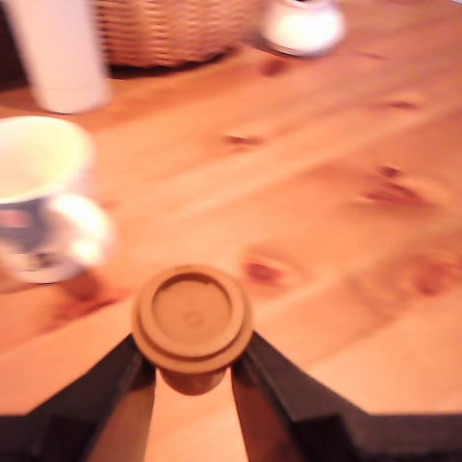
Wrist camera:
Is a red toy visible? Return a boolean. false
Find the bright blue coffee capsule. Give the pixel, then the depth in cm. The camera can't see the bright blue coffee capsule from here.
Point to a wooden table, then give the depth in cm. (344,242), 29.7 cm
